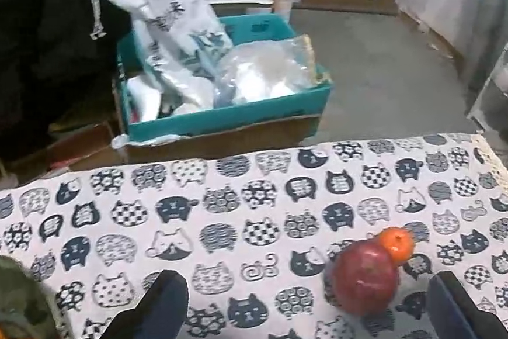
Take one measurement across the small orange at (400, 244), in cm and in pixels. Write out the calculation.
Physical size ≈ 4.2 cm
Edge pixels: (387, 228), (410, 257)
Size in the image = sqrt((410 - 387)^2 + (257 - 228)^2) = 37 px
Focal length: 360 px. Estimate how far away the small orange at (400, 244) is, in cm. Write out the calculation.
Depth = focal length * physical size / size in the image = 360 * 4.2 / 37 = 40.9 cm
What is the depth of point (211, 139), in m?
0.558
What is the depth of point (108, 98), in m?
0.693
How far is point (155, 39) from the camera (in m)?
0.499
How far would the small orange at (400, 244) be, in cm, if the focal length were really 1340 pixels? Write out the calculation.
Depth = focal length * physical size / size in the image = 1340 * 4.2 / 37 = 152.1 cm
